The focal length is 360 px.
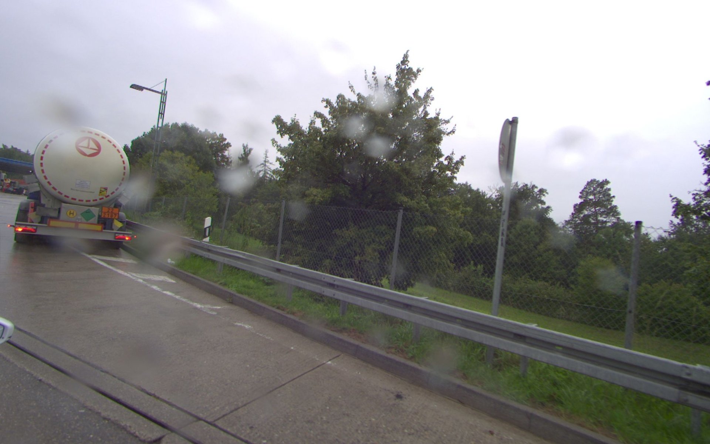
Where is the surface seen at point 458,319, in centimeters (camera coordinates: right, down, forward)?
(896, 742, 3204)

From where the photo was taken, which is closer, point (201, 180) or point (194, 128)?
point (201, 180)

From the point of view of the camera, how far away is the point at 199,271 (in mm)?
8222

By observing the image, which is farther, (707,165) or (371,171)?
(371,171)

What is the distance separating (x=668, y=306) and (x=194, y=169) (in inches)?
1877

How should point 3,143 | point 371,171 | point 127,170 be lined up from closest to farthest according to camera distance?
point 3,143
point 127,170
point 371,171

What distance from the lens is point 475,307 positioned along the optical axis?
3530 cm

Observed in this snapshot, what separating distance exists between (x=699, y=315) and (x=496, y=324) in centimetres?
1730

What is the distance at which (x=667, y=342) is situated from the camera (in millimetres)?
30898

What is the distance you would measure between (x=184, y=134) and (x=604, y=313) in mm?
46859

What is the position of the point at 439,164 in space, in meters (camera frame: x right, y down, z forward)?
(3.25, -2.55, 14.37)

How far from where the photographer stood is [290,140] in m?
13.8

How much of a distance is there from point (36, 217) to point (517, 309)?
1534 inches

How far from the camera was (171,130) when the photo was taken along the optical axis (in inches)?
1651

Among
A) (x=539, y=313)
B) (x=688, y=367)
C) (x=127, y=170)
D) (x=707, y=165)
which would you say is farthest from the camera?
(x=539, y=313)

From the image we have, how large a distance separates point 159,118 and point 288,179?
13475mm

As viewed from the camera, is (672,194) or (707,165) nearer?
(707,165)

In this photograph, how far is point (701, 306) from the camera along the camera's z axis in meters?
30.8

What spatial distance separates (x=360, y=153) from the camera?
1495 centimetres

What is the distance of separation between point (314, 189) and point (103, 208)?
23.6ft

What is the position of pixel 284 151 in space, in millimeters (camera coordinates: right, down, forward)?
(-2548, -2728, 12829)

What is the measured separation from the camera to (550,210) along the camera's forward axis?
6608 centimetres

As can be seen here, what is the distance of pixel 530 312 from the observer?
3780cm
